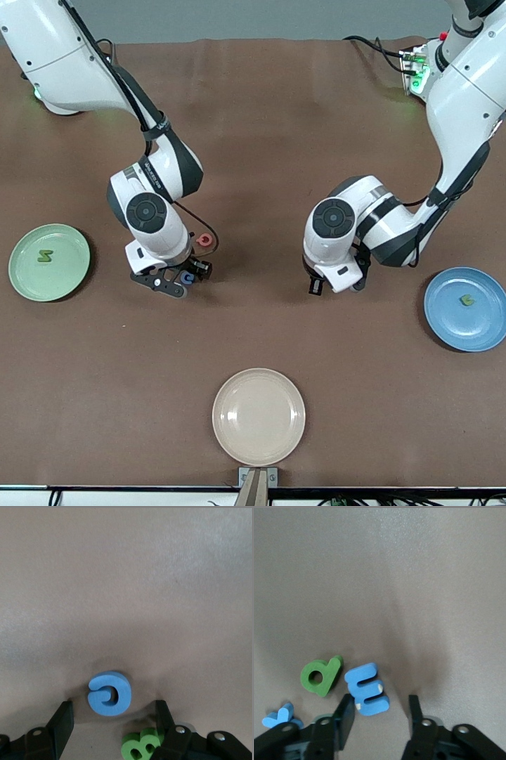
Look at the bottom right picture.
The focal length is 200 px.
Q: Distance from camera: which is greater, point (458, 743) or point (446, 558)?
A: Point (446, 558).
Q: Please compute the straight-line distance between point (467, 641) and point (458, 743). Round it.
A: 3 inches.
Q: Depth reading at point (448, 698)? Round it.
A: 6 inches.
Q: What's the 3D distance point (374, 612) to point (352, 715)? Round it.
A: 3 inches.
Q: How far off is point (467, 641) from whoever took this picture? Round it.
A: 6 inches.
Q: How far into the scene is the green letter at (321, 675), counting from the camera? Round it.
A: 6 inches.
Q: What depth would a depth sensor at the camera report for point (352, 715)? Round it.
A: 6 inches.
